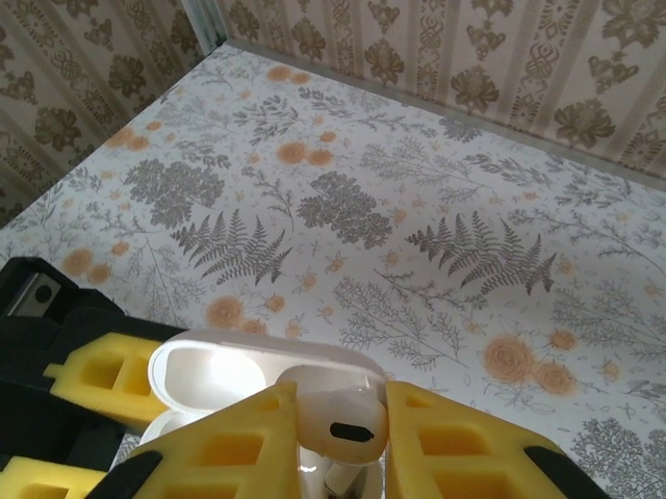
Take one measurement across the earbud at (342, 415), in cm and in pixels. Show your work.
True size ≈ 1.5 cm
Opposite edges: (342, 390), (342, 463)
Size in the image = 463 − 390 = 73 px
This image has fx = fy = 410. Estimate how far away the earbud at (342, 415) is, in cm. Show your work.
Distance from the camera = focal length × true size ÷ size in the image = 410 × 1.5 ÷ 73 = 8.4 cm
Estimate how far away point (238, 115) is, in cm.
61.0
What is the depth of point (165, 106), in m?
0.644
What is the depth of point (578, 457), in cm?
33.3
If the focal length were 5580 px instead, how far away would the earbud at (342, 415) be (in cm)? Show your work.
Distance from the camera = focal length × true size ÷ size in the image = 5580 × 1.5 ÷ 73 = 114.7 cm
